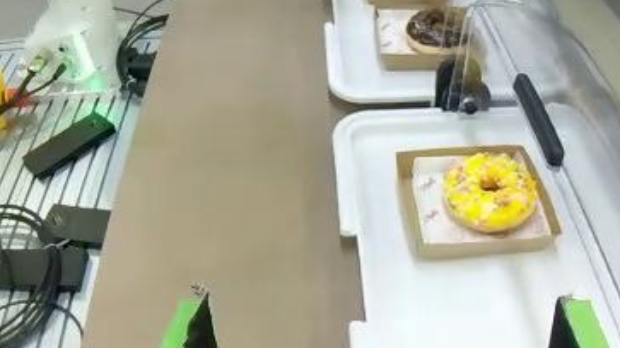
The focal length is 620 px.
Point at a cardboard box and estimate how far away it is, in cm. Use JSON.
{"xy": [542, 231], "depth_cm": 58.4}
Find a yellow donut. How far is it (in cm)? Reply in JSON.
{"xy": [492, 197], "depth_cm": 59.4}
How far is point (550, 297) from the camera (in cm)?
53.8
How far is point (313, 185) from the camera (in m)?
0.655
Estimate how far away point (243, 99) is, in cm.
76.5
